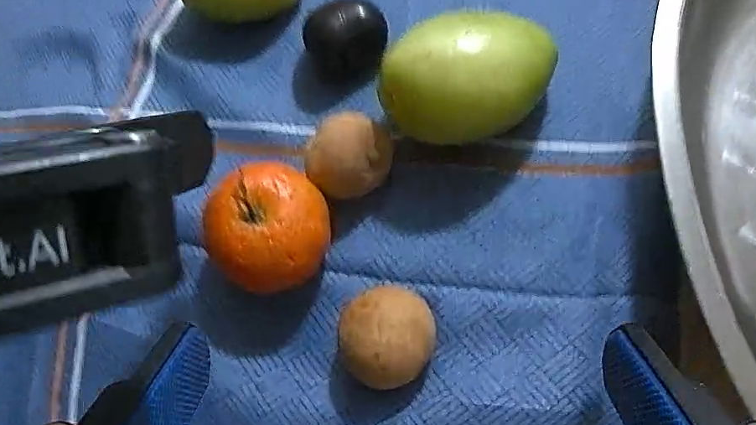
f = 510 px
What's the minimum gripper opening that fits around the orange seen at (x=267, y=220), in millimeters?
35 millimeters
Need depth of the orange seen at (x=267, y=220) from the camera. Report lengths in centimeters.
13 centimeters
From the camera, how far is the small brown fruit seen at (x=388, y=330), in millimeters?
121 millimeters
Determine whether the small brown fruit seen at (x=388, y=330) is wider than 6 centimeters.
No
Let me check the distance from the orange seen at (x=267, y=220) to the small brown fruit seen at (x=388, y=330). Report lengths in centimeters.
4 centimeters
